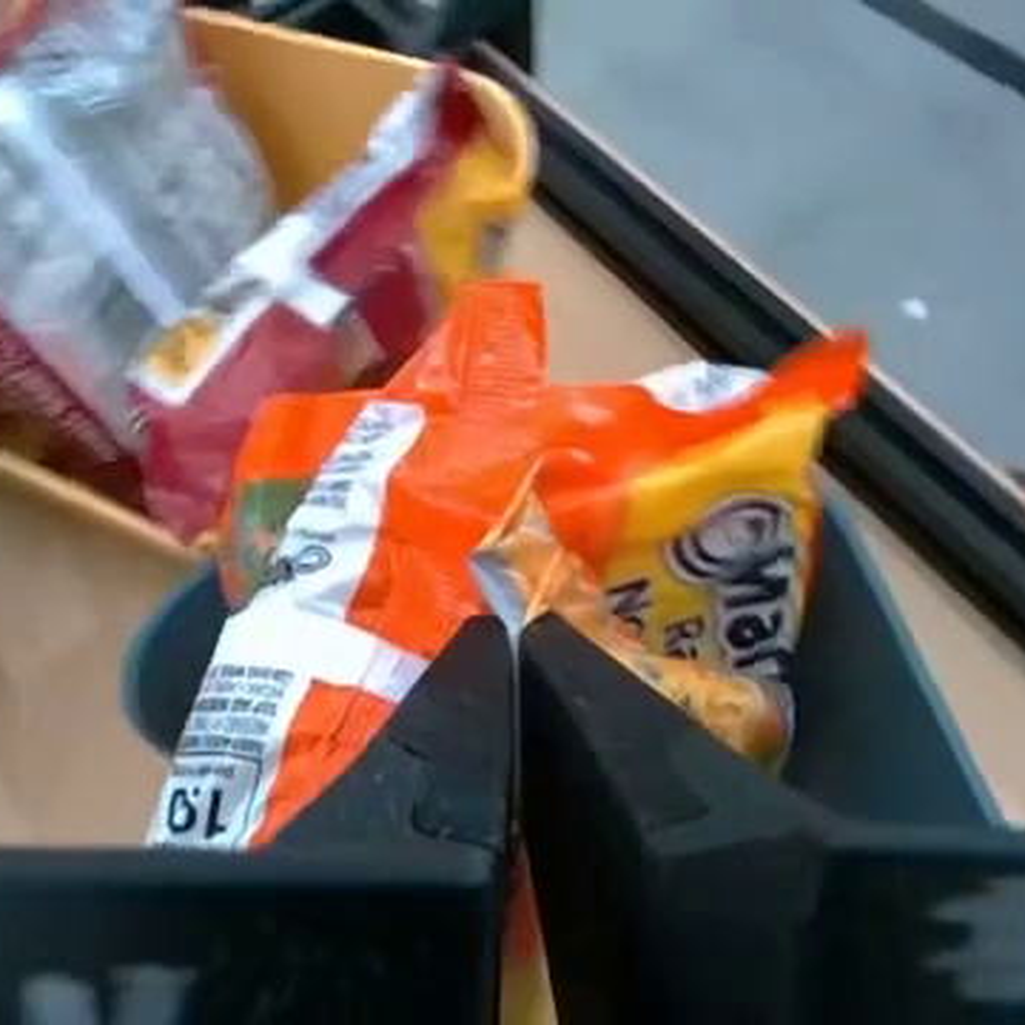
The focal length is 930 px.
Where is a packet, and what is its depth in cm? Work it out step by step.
Position in the image: (320, 308)
Edges: (142, 483), (491, 140)
Span in pixels = √((491 - 142)² + (483 - 140)²) = 489 px
True span ≈ 10.5 cm
Distance from the camera = focal length · true span / span in pixels = 930 · 10.5 / 489 = 20.0 cm
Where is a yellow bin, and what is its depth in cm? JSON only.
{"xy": [308, 86], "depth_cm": 27.1}
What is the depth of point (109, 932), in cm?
3.6
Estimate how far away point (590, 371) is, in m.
0.292
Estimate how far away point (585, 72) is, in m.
1.548
